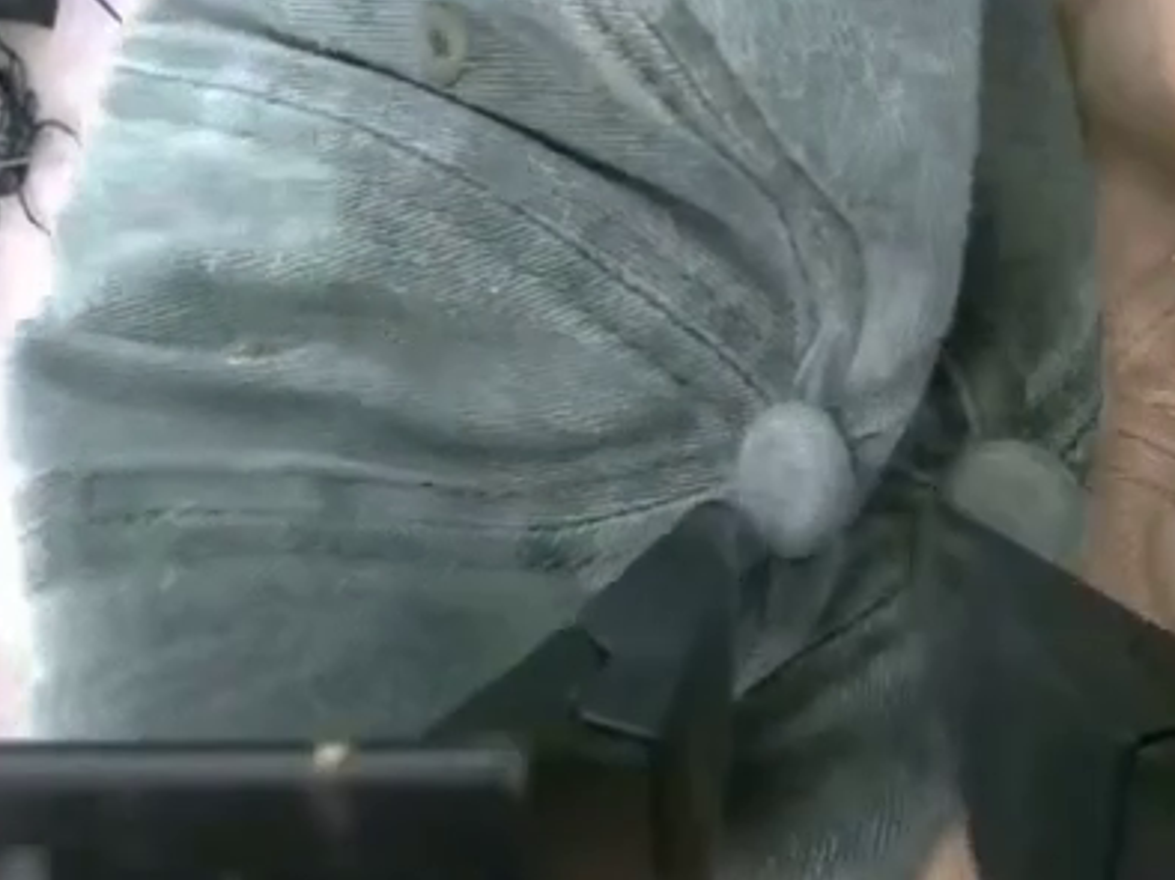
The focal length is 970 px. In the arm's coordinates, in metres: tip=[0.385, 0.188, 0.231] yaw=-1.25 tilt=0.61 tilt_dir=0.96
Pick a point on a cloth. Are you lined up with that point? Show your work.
Cloth: pixel (562, 132)
Spot straight below the gripper: (815, 533)
Gap right in the picture ≈ -0.029 m
Gap up in the picture ≈ 0.047 m
Picture right, in the arm's axes = (cos(yaw), sin(yaw)) = (cos(-1.25), sin(-1.25)) = (0.315, -0.949)
Picture up, in the arm's axes = (-sin(yaw), cos(yaw)) = (0.949, 0.315)
Move = gap right × picture right + gap up × picture up = -0.029 × (0.315, -0.949) + 0.047 × (0.949, 0.315) = (0.035, 0.042) m
Target = tip + move = (0.385, 0.188) + (0.035, 0.042) = (0.420, 0.230) m
Length of the move = √(0.035² + 0.042²) = 0.055 m
Lined up (within 0.02 m)? 0.055 ≥ 0.02, so no
